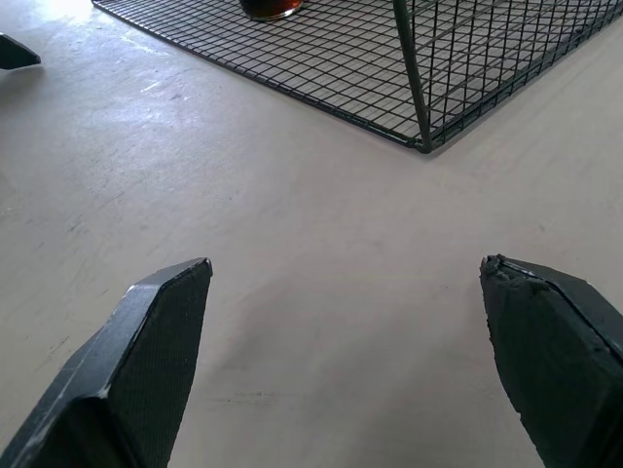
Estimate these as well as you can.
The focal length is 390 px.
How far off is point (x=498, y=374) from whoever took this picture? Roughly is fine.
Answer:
About 9 cm
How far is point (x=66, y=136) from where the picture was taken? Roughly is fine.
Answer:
About 22 cm
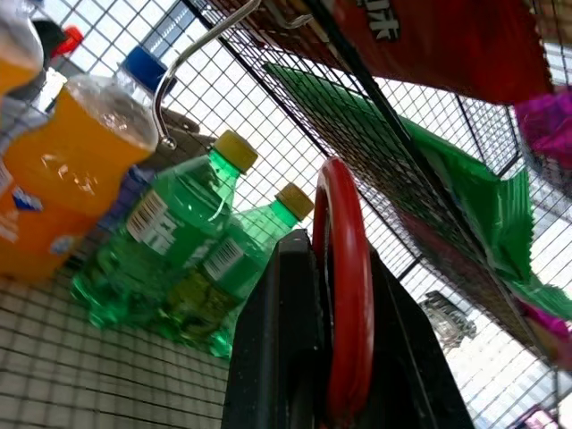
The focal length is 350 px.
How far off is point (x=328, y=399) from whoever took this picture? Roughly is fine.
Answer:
About 6 cm
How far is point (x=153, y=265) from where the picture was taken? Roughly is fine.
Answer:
About 26 cm
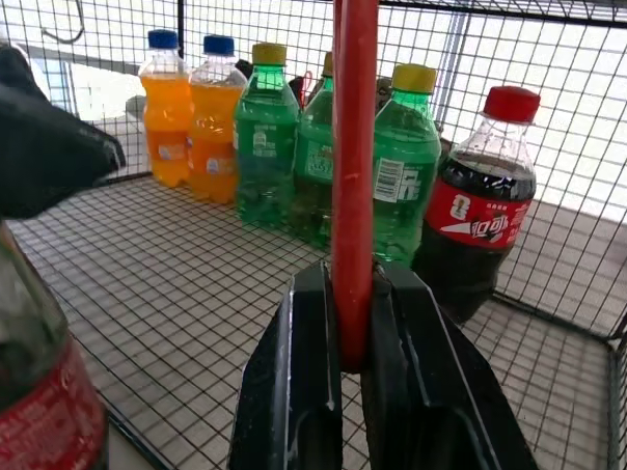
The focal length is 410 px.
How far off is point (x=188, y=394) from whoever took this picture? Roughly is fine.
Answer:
About 23 cm
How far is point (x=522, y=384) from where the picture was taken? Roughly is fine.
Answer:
About 27 cm
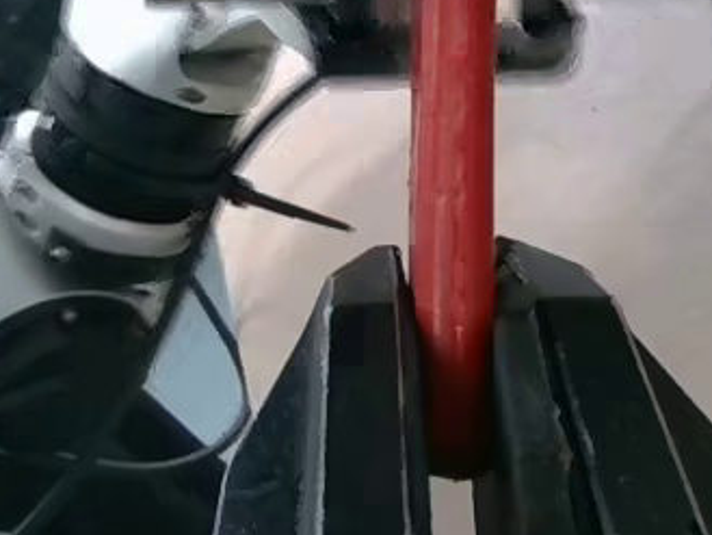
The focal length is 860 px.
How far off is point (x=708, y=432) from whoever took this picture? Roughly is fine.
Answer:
About 7 cm
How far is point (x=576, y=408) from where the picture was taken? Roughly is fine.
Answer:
About 7 cm
